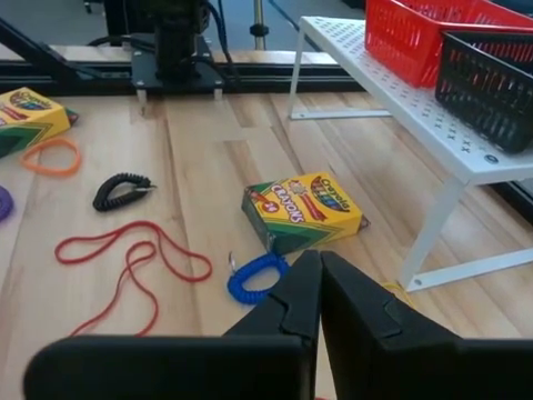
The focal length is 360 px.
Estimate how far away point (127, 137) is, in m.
0.433
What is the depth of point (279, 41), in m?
2.483
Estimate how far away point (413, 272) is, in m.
0.305
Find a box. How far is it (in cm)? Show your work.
Pixel: (301, 211)
Endpoints: (252, 224), (349, 198)
Size in pixels = sqrt((349 - 252)^2 + (224 - 198)^2) = 100 px
Actual size ≈ 10.1 cm
Depth = focal length * actual size / size in pixels = 360 * 10.1 / 100 = 36.4 cm
